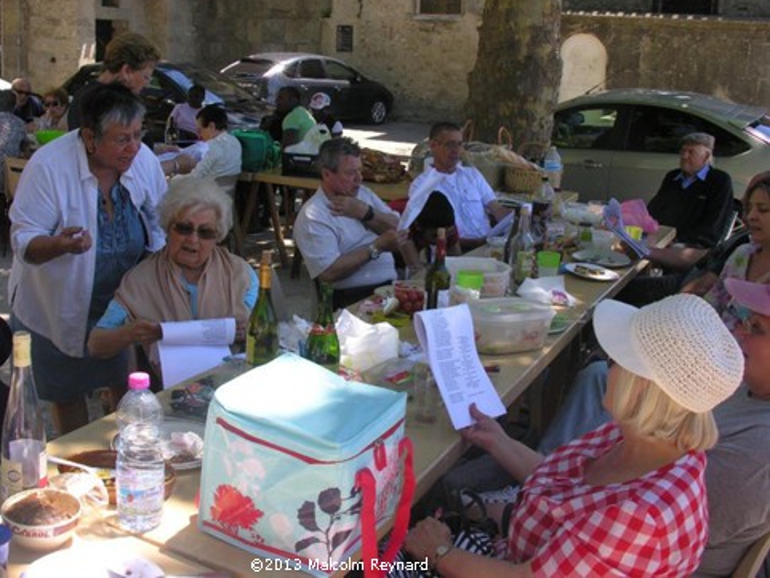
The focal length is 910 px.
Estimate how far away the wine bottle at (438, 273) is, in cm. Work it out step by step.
Edges: (437, 229), (437, 306)
Actual span ≈ 31.0 cm
Apparent span = 306 - 229 = 77 px
Depth = focal length · actual span / apparent span = 910 · 31.0 / 77 = 366.4 cm
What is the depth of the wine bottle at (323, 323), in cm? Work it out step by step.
Edges: (324, 283), (324, 366)
Actual span ≈ 25.8 cm
Apparent span = 366 - 283 = 83 px
Depth = focal length · actual span / apparent span = 910 · 25.8 / 83 = 282.9 cm
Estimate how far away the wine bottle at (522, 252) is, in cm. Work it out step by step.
Edges: (523, 204), (519, 285)
Actual span ≈ 37.9 cm
Apparent span = √((523 - 519)² + (285 - 204)²) = 81 px
Depth = focal length · actual span / apparent span = 910 · 37.9 / 81 = 425.8 cm
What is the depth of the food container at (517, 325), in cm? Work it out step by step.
Edges: (471, 313), (555, 313)
Actual span ≈ 30.4 cm
Apparent span = 555 - 471 = 84 px
Depth = focal length · actual span / apparent span = 910 · 30.4 / 84 = 329.3 cm
